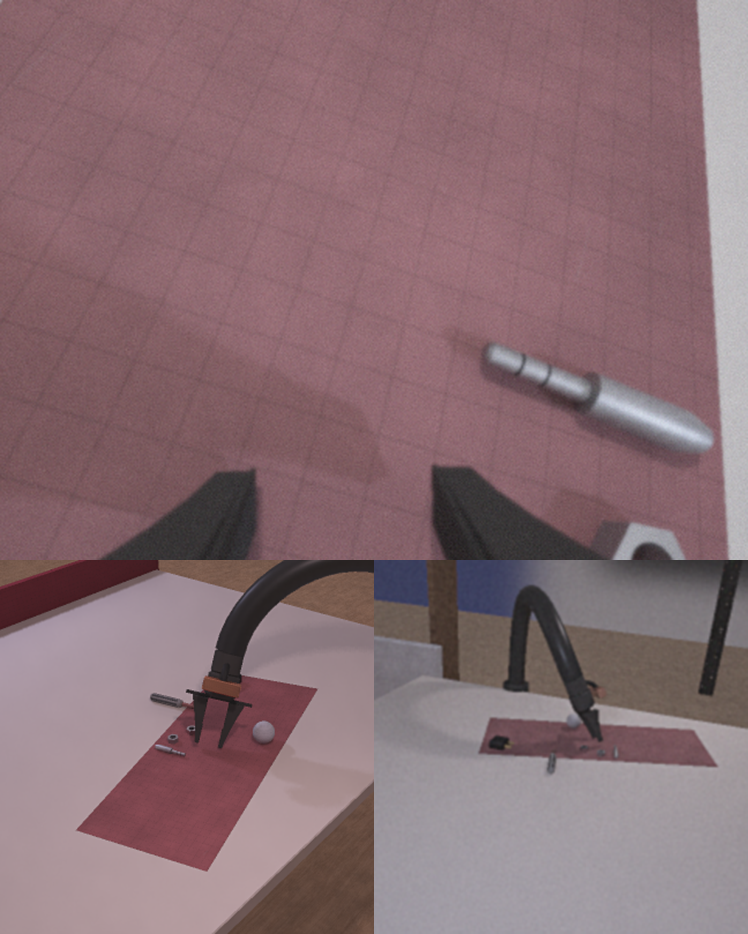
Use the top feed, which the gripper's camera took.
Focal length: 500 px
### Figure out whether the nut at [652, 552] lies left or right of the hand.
right

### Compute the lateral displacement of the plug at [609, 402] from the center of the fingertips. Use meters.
About 0.068 m right, I think.

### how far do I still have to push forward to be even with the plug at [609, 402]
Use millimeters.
Roughly 19 mm.

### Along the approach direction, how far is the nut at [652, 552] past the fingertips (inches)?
Around 0.5 in to go.

